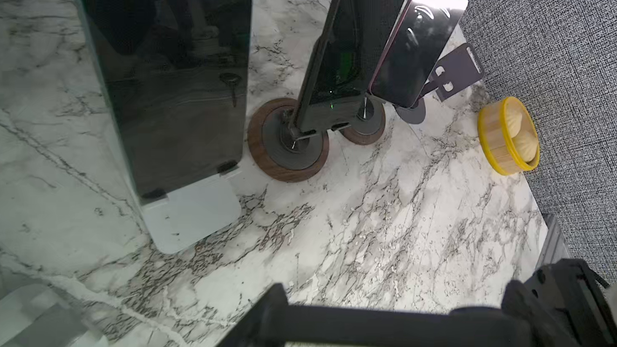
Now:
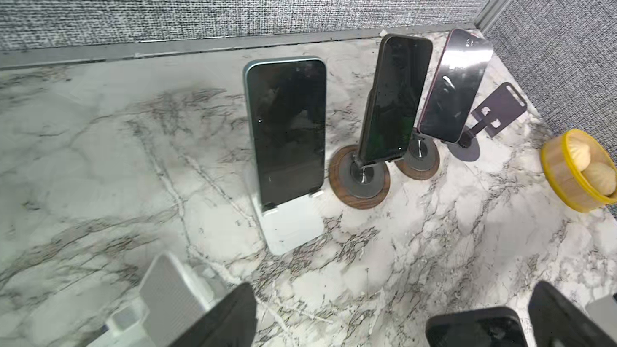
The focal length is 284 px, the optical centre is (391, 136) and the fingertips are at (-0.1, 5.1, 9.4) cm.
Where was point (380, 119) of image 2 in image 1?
[327, 75]
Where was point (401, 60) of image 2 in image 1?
out of view
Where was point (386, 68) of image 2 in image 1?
[343, 7]
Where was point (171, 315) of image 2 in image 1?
out of view
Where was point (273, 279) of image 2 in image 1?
[164, 285]
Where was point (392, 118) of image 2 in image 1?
[341, 74]
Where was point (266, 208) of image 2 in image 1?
[148, 199]
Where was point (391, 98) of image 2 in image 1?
[342, 48]
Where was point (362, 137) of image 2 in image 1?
[302, 96]
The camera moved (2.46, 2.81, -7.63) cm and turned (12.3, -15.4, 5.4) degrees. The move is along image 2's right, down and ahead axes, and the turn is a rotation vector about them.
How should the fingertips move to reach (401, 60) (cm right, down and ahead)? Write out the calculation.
In image 1: out of view, so can't triangulate
Depth by eye ≈ 30.6 cm
Right of the camera ≈ 1.1 cm
Down from the camera ≈ -7.7 cm
Offset = (right, down, depth) - fingertips = (1.1, -7.7, 30.6) - (-0.1, 5.1, 9.4) = (1.2, -12.8, 21.2) cm
Between the fingers? no
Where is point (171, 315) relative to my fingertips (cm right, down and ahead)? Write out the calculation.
In image 1: out of view, so can't triangulate
Depth by eye ≈ 19.7 cm
Right of the camera ≈ -15.5 cm
Down from the camera ≈ 11.6 cm
Offset = (right, down, depth) - fingertips = (-15.5, 11.6, 19.7) - (-0.1, 5.1, 9.4) = (-15.4, 6.5, 10.3) cm
Between the fingers? no
